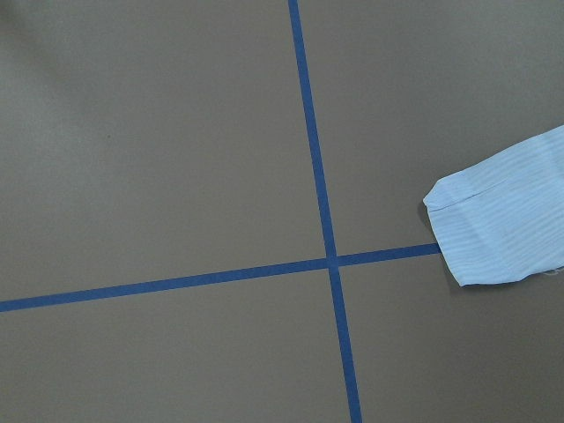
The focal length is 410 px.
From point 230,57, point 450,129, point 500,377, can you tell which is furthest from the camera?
point 230,57

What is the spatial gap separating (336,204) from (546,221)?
0.20 m

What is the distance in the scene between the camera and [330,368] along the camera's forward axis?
37.6cm

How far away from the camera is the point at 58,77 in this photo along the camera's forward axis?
443 mm

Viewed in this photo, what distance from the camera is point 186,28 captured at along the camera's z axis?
0.44 meters

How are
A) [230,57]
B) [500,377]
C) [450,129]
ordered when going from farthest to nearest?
[230,57] → [450,129] → [500,377]

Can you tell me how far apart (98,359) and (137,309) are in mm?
59

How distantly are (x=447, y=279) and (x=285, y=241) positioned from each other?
155 millimetres

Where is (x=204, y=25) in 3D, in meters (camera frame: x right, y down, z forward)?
(-0.085, -0.204, 0.444)

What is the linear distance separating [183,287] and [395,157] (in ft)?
0.80

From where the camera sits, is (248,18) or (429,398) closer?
(429,398)

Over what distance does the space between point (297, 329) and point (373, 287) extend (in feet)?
0.27

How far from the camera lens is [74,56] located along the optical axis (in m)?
0.45

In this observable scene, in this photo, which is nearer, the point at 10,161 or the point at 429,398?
the point at 429,398

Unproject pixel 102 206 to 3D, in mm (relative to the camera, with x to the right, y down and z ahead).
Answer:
(-182, -7, 415)

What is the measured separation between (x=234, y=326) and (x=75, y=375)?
15.9 centimetres

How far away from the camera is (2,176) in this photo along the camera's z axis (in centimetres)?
42.7

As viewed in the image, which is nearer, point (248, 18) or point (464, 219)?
point (464, 219)

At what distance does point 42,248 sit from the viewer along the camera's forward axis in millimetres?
411

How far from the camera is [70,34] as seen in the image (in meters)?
0.45

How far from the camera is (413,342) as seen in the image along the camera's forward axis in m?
0.38

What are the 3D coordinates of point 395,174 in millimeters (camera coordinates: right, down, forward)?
(111, -39, 404)

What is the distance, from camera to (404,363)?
1.225ft
